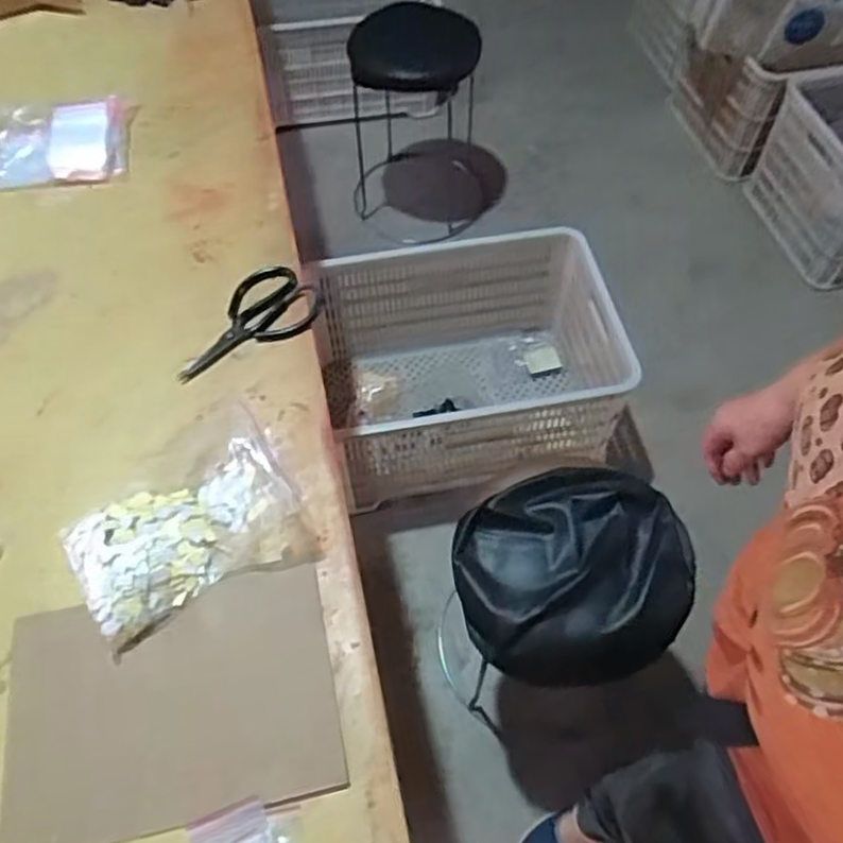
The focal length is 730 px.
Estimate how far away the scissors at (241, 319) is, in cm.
83.9
